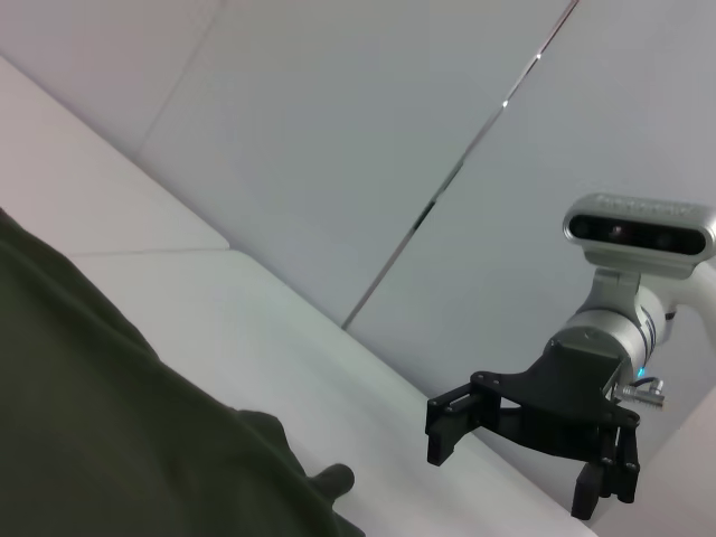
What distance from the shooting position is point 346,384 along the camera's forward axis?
707mm

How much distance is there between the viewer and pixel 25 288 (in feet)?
1.60

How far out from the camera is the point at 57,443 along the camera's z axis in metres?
0.38

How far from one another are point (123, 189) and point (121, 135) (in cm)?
15.7

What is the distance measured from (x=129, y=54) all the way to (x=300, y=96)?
253 mm

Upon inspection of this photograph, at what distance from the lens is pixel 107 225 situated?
0.69 metres

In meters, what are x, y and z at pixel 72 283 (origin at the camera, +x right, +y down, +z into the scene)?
(-0.211, 0.008, 0.522)

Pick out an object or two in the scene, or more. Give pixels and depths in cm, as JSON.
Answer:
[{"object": "shirt", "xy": [113, 425], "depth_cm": 41.2}]

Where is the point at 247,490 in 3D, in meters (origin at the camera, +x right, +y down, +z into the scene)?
(-0.062, 0.133, 0.419)

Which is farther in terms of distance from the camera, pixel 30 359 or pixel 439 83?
pixel 439 83

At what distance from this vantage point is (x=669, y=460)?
29.63 inches

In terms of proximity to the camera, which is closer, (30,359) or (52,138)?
(30,359)

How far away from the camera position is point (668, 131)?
0.75 meters

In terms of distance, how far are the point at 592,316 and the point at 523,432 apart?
128 millimetres

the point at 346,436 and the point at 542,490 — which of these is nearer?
the point at 346,436

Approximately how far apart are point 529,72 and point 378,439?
0.45 meters

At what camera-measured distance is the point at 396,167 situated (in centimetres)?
83.6

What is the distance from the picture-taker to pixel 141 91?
0.93 metres
